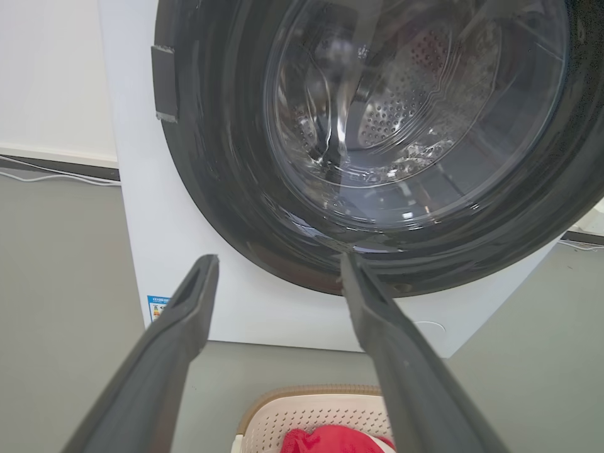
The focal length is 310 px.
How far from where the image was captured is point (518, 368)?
2.044ft

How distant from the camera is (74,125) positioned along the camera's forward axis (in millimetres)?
913

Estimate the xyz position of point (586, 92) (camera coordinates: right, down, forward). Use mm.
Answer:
(278, -131, 297)

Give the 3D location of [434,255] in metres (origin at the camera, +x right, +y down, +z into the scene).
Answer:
(0.164, 0.036, 0.389)

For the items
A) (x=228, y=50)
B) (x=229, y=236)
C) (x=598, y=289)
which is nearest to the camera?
(x=228, y=50)

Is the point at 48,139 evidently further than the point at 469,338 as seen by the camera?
Yes

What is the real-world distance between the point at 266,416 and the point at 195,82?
38.9 cm

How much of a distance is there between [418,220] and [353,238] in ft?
0.28

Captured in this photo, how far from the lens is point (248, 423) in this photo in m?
0.36

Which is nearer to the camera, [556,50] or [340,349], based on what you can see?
[556,50]

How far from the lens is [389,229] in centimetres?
38.9

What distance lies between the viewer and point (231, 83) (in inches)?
10.41

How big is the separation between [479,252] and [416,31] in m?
0.26

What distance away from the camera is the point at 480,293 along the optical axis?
1.650 ft

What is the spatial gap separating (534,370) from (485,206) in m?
0.47

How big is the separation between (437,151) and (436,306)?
0.26 metres

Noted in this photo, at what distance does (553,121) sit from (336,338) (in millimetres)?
422

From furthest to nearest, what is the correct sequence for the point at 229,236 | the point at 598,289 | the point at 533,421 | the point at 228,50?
the point at 598,289 > the point at 533,421 > the point at 229,236 > the point at 228,50

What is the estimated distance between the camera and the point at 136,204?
347 millimetres

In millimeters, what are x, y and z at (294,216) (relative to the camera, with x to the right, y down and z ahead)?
(-9, -12, 361)

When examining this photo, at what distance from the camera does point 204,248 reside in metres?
0.39

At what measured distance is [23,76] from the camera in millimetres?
809
